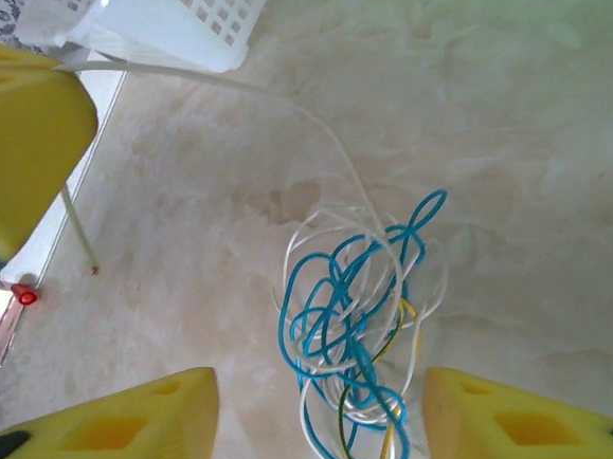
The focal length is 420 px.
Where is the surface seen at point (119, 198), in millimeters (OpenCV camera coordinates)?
(-172, -29, 387)

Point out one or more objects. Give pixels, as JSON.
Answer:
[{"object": "cables", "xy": [350, 332]}]

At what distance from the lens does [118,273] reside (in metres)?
0.34

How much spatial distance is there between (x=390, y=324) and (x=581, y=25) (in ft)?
0.45

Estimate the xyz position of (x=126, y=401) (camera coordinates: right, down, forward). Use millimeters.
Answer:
(-32, 31, 74)

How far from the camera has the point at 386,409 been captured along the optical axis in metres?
0.15

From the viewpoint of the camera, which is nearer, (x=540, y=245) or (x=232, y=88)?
(x=540, y=245)

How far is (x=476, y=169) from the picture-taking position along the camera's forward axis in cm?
16.7

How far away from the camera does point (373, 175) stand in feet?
0.66

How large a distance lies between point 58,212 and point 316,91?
34.6 centimetres

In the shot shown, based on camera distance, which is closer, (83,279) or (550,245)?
(550,245)

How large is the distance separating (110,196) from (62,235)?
0.10 meters

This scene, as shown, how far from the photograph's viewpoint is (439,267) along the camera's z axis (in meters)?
0.17

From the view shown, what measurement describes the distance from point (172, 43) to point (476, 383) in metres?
0.27

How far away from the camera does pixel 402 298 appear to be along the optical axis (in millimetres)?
170

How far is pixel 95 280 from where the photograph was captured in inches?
14.39

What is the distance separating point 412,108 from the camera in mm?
198

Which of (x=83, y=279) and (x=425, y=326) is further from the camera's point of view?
(x=83, y=279)
